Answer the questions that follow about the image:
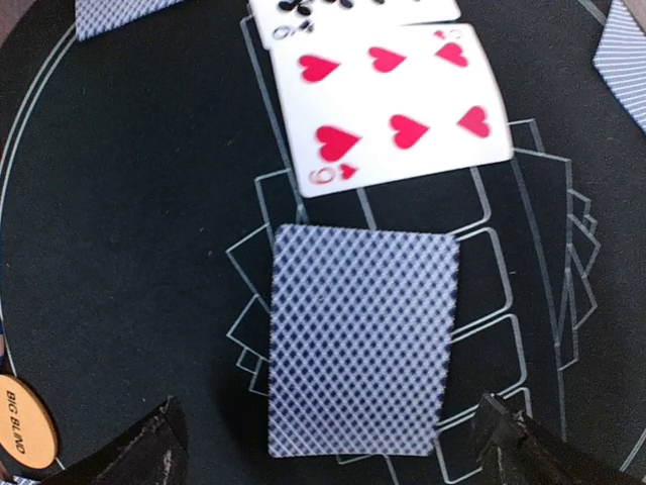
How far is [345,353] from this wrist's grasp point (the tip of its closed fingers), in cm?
2.5

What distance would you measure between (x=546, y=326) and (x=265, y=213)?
122mm

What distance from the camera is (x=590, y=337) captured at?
12.5 cm

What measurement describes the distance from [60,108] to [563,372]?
24.8cm

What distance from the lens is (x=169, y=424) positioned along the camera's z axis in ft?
0.265

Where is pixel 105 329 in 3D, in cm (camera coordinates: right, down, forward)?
(-8.3, 3.3, 10.6)

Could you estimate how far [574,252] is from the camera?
124 millimetres

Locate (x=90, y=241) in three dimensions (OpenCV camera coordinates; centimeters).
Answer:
(-8.8, 0.1, 10.6)

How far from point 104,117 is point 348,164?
9.6cm

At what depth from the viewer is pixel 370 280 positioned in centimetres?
11.2

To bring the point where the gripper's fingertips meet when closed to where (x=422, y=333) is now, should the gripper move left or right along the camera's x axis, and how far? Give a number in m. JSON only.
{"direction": "right", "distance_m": 0.031}

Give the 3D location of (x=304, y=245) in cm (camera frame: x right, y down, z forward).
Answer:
(-0.8, 0.2, 11.1)

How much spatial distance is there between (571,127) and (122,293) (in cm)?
20.0

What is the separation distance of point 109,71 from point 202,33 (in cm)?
4.1

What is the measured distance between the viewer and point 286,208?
0.113 meters

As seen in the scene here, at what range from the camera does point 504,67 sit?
12.2cm

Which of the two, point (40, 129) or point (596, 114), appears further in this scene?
point (596, 114)

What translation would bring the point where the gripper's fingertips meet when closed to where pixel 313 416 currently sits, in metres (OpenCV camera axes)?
(-0.007, 0.007, 0.017)

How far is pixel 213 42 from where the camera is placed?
11.1cm

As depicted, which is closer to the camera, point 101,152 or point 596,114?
point 101,152

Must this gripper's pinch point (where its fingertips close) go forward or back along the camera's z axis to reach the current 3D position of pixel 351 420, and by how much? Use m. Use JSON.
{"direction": "forward", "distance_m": 0.018}

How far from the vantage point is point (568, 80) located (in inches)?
4.95

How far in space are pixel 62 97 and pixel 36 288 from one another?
7.9 centimetres

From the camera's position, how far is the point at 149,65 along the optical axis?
4.28 inches
